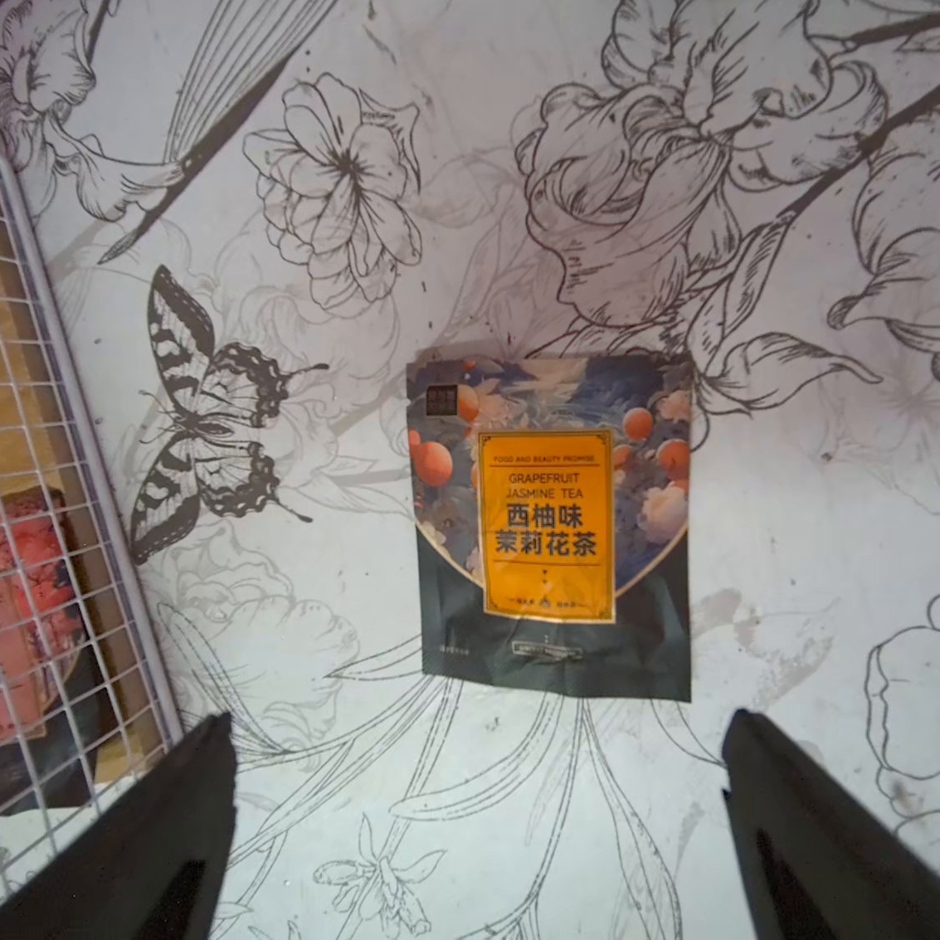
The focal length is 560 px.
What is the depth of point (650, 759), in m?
0.16
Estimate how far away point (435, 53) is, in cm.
15.9
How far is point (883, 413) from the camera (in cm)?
14.4
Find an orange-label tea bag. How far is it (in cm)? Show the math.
Location: (546, 489)
Edge pixels: (480, 528), (613, 525)
Size in pixels = √((613 − 480)² + (528 − 525)²) = 133 px
Real size ≈ 3.7 cm
Distance = focal length × real size ÷ size in pixels = 560 × 3.7 ÷ 133 = 15.6 cm
